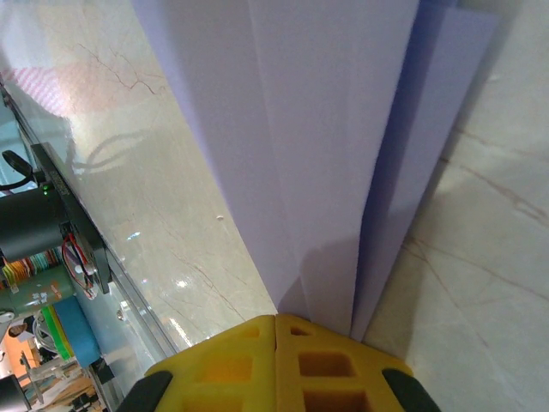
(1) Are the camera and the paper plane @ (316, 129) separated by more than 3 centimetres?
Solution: Yes.
